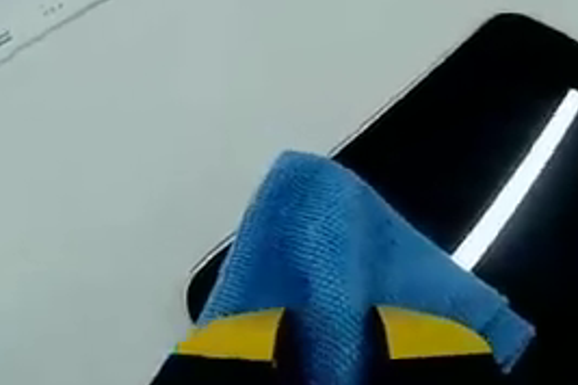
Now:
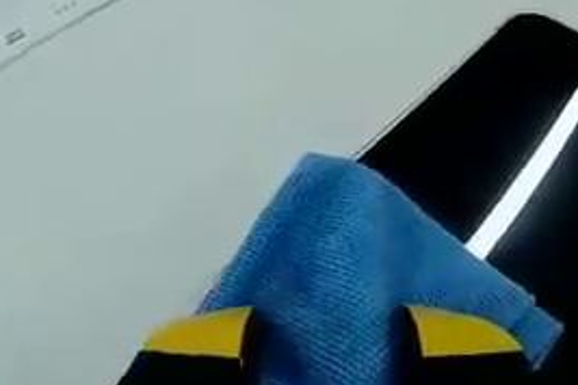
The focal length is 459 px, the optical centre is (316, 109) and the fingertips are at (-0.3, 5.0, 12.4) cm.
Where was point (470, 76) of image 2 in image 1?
[451, 76]
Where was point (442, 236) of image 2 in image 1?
[413, 237]
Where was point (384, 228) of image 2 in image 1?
[360, 227]
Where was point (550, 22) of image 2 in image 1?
[532, 22]
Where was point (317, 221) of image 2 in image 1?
[294, 221]
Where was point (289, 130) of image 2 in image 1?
[270, 131]
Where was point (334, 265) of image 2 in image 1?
[312, 263]
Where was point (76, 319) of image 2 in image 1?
[63, 319]
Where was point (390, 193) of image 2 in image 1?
[365, 192]
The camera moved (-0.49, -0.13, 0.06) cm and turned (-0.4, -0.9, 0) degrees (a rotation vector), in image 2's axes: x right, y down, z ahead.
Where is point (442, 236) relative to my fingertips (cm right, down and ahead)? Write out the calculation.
Same point in image 1: (413, 237)
Lens distortion: too large to triangulate
Estimated depth ~ 13.4 cm
Right of the camera ~ 3.9 cm
Down from the camera ~ 3.9 cm
Offset = (right, down, depth) - fingertips = (3.9, 3.9, 13.4) - (-0.3, 5.0, 12.4) = (4.2, -1.1, 1.0) cm
Would the fingertips close on that exact spot? maybe
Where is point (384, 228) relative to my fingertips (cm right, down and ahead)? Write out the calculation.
Same point in image 1: (360, 227)
Lens distortion: small
With the camera's turn undone = (360, 227) rotated by (0.4, 0.9, 0) degrees = (367, 224)
Parallax in x = 367 - 384 = -17 px
Pixels from centre = 367 - 316 = 51 px
Depth = (focal length * move right - pixels from centre * move ahead) / parallax = (459 * (-0.49) - 51 * 0.06) / (-17) = (-224.91 - 3.06) / (-17) = -227.97 / (-17) = 13.4 cm
Right of the camera = (x - centre x) * depth / focal length = (384 - 316) * 13.4 / 459 = 2.0 cm
Down from the camera = (y - centre y) * depth / focal length = (228 - 109) * 13.4 / 459 = 3.5 cm
Offset = (right, down, depth) - fingertips = (2.0, 3.5, 13.4) - (-0.3, 5.0, 12.4) = (2.3, -1.5, 1.0) cm
Would the fingertips close on that exact spot? maybe
